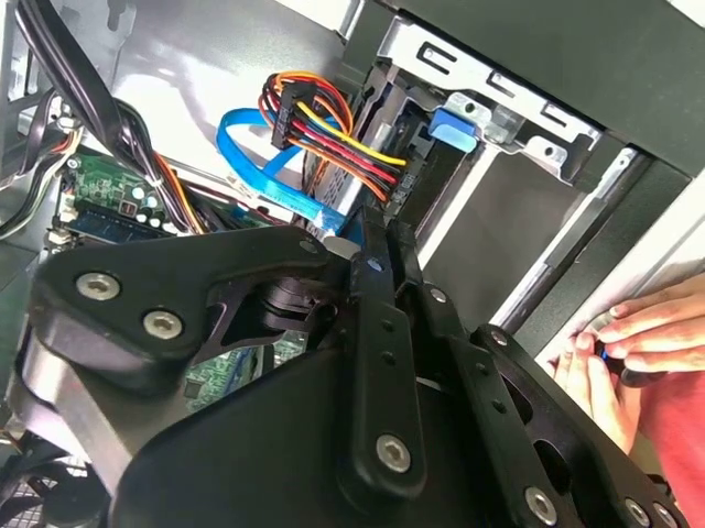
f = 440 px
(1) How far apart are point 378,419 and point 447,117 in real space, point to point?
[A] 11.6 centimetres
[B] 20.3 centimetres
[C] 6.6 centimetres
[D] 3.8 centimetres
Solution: [A]
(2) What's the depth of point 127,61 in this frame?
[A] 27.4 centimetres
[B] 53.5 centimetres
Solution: [A]
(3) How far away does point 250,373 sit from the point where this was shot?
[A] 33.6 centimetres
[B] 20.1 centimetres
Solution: [A]
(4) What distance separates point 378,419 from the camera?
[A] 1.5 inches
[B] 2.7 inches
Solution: [B]
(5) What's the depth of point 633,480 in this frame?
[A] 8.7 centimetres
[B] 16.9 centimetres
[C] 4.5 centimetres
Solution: [A]
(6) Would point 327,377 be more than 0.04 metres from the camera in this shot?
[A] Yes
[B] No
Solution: [A]
